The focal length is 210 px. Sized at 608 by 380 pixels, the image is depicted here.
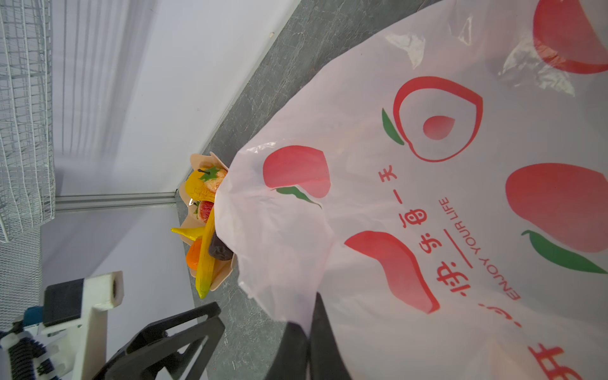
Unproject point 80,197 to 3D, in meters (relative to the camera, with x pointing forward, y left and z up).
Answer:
(0.583, 0.621, -0.035)

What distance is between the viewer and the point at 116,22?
0.313 m

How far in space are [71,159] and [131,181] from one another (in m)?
0.150

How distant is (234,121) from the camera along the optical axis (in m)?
0.466

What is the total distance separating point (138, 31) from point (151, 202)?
0.539 metres

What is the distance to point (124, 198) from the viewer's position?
2.156 feet

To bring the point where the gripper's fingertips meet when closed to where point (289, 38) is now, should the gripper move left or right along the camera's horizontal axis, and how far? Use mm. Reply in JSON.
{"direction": "left", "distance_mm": 28}

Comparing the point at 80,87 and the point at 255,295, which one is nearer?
the point at 255,295

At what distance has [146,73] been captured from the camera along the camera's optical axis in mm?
386

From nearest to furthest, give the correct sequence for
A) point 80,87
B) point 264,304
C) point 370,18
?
point 264,304 < point 370,18 < point 80,87

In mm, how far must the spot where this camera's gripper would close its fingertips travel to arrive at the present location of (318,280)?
26

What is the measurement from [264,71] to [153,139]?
335 mm

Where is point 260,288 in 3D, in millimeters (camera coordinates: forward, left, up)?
(79, 17, -36)

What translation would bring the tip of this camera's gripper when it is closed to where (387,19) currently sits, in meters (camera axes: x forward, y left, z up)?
(0.153, -0.094, 0.229)

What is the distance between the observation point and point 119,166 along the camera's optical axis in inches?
21.83

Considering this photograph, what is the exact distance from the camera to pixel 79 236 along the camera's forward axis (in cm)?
57.8

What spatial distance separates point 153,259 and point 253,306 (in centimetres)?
44.2

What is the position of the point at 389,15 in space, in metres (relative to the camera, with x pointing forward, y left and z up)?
(0.245, -0.095, 0.181)

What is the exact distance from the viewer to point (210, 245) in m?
0.392

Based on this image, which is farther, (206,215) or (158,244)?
(158,244)

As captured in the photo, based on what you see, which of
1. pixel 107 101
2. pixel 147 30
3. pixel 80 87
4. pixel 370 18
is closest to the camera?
pixel 370 18

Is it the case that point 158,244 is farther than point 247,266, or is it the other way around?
point 158,244

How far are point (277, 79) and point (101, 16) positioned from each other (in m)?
0.255

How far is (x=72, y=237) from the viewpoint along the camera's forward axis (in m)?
0.568

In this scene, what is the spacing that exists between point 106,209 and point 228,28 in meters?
0.629

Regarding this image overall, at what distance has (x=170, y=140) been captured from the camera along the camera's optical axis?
0.544 metres

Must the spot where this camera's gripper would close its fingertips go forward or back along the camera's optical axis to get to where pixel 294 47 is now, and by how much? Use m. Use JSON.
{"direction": "forward", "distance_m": 0.250}
